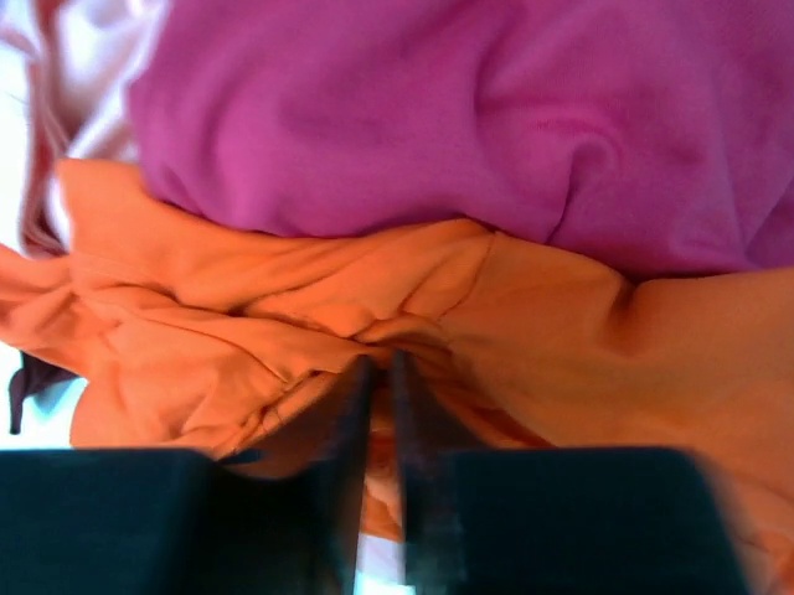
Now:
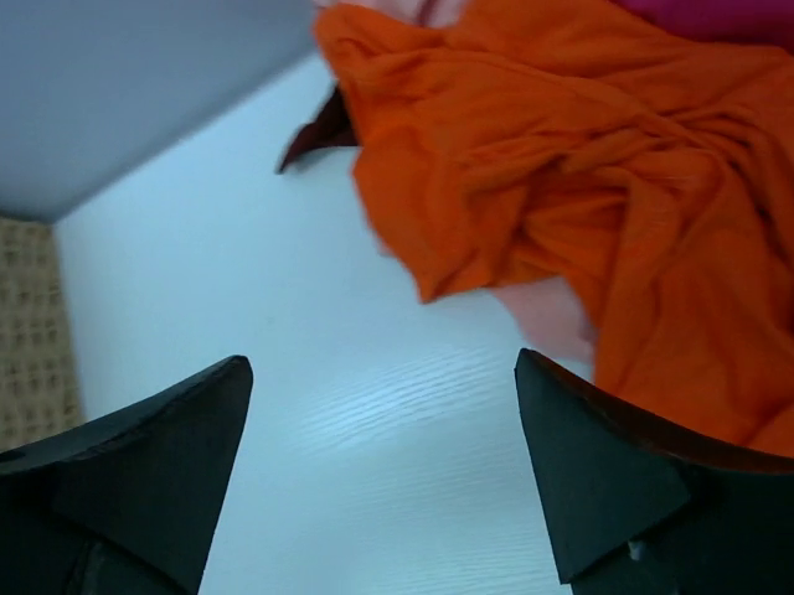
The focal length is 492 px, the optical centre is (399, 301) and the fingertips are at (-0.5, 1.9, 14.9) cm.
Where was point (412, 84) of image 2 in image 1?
[85, 323]
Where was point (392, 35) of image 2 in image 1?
[31, 271]
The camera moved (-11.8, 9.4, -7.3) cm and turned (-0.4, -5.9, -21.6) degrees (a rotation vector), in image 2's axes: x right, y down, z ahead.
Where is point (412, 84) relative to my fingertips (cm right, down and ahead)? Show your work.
Same point in image 1: (85, 323)
Lens distortion: small
Corrected for the turn = (85, 323) rotated by (0.4, 5.9, 21.6) degrees = (164, 217)
Shift in x = 164 - 412 = -248 px
Pixels from centre = 164 - 399 = -235 px
Depth = (focal length × move right - pixels from centre × move ahead) / shift = (492 × (-11.8) - (-235) × (-7.3)) / (-248) = (-5805.6 - 1715.5) / (-248) = -7521.1 / (-248) = 30.3 cm
Right of the camera = (x - centre x) × depth / focal length = (412 - 399) × 30.3 / 492 = 0.8 cm
Down from the camera = (y - centre y) × depth / focal length = (84 - 301) × 30.3 / 492 = -13.4 cm
Offset = (right, down, depth) - fingertips = (0.8, -13.4, 30.3) - (-0.5, 1.9, 14.9) = (1.3, -15.3, 15.4) cm
Between the fingers? no
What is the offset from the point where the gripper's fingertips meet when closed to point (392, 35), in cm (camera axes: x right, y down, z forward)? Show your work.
Same point in image 1: (31, 271)
Lens distortion: small
Corrected for the turn = (31, 271) rotated by (0.4, 5.9, 21.6) degrees = (137, 154)
Shift in x = 137 - 392 = -255 px
Pixels from centre = 137 - 399 = -262 px
Depth = (focal length × move right - pixels from centre × move ahead) / shift = (492 × (-11.8) - (-262) × (-7.3)) / (-255) = (-5805.6 - 1912.6) / (-255) = -7718.2 / (-255) = 30.3 cm
Right of the camera = (x - centre x) × depth / focal length = (392 - 399) × 30.3 / 492 = -0.4 cm
Down from the camera = (y - centre y) × depth / focal length = (35 - 301) × 30.3 / 492 = -16.4 cm
Offset = (right, down, depth) - fingertips = (-0.4, -16.4, 30.3) - (-0.5, 1.9, 14.9) = (0.1, -18.3, 15.4) cm
Between the fingers? no
